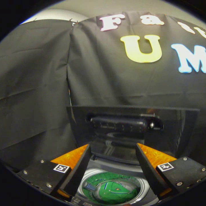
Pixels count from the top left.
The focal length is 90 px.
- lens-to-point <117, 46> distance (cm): 61
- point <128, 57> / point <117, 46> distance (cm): 15
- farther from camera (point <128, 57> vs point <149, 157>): point <128, 57>
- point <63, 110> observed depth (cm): 68
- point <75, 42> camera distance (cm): 66
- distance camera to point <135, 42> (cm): 56
